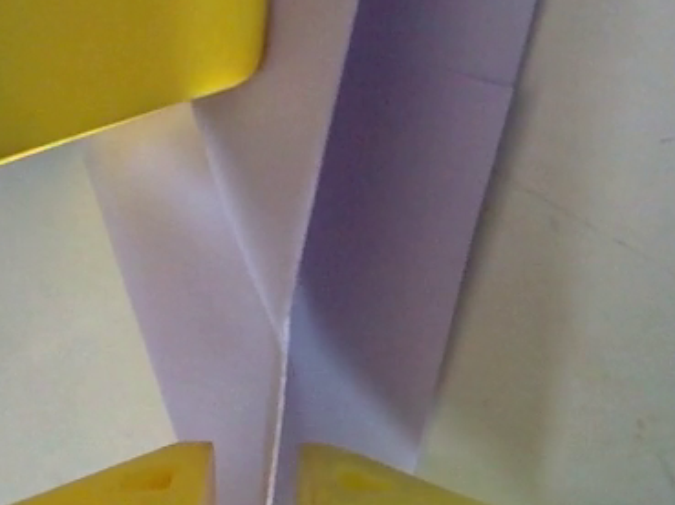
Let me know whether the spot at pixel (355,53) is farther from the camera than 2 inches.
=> Yes.
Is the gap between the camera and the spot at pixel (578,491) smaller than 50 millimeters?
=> No.
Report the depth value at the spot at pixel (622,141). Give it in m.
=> 0.074 meters.
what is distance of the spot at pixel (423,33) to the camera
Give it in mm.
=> 83 millimeters.
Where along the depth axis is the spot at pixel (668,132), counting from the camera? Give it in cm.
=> 7.1 centimeters.
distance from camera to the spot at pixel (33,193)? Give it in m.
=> 0.134 meters.
